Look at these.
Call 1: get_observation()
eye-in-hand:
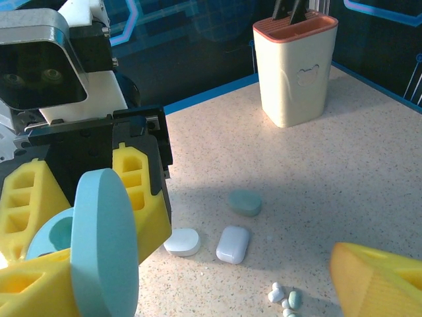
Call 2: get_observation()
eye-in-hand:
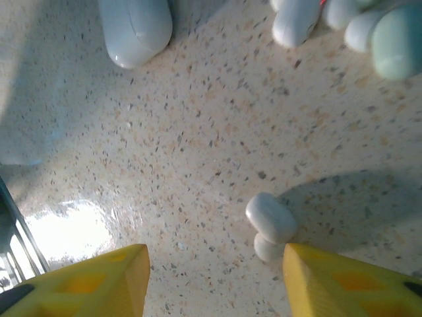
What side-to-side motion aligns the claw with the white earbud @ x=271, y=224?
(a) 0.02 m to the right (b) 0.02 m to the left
a
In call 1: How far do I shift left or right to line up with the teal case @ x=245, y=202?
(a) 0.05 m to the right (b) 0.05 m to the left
a
